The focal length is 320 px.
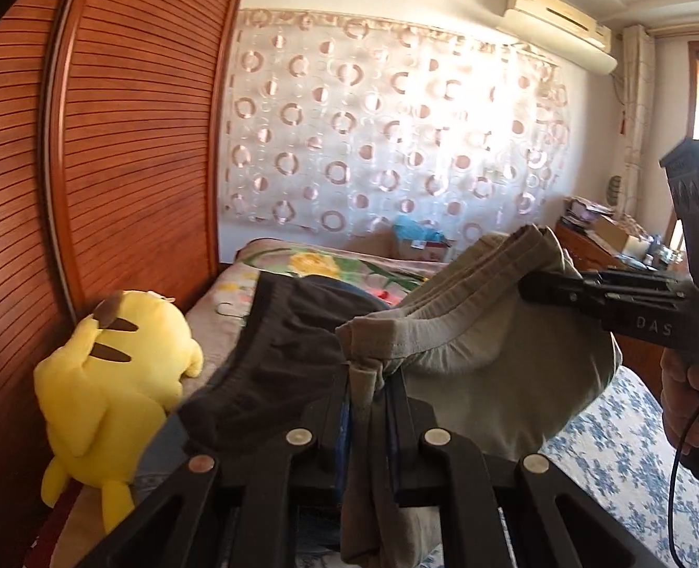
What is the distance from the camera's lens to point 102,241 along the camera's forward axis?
0.53 m

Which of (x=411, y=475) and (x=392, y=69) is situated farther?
(x=392, y=69)

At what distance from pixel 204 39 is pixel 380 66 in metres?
1.24

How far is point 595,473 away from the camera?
0.757 ft

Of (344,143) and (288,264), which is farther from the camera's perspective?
(344,143)

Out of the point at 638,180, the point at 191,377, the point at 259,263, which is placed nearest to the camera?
the point at 191,377

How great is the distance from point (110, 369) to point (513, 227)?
87.75 inches

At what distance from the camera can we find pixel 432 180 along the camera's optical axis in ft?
6.29

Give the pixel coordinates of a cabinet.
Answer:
(604, 253)

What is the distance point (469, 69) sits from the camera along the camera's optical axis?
1561 millimetres

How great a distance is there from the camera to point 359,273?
4.101 ft

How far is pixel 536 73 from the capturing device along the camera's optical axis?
1.49 meters

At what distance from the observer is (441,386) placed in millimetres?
131

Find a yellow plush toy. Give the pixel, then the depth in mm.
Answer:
(107, 389), 364 mm

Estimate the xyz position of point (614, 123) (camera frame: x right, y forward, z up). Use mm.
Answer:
(1948, 1555, 1232)

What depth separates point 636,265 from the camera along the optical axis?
1.22 m

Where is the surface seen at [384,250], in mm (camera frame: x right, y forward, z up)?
(230, 2104, 219)

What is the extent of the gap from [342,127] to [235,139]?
0.69 meters

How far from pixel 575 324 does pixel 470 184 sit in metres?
1.97
